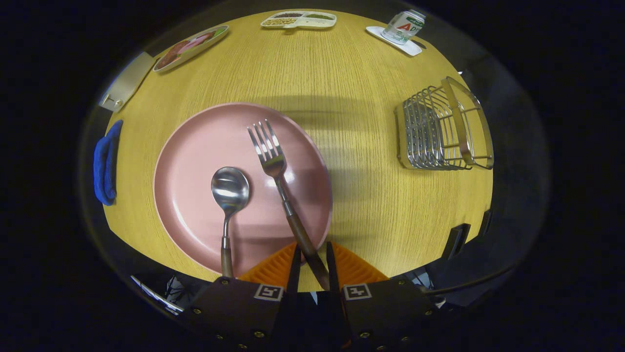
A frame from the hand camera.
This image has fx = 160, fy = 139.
Operator: what is distance of the surface at x=337, y=119 to the camera
In cm, please. Format: JSON
Robot: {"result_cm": 16.4}
Operator: what is distance of the surface at x=312, y=132 to the camera
In cm, please. Format: JSON
Robot: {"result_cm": 16.1}
Operator: what is distance of the surface at x=224, y=281 to the camera
In cm, please. Format: JSON
Robot: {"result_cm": 6.3}
Operator: what is distance of the fork seen at x=273, y=161 to the camera
In cm, please. Format: JSON
Robot: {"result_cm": 14.7}
Operator: what is distance of the surface at x=289, y=233 to the camera
In cm, please. Format: JSON
Robot: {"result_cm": 15.1}
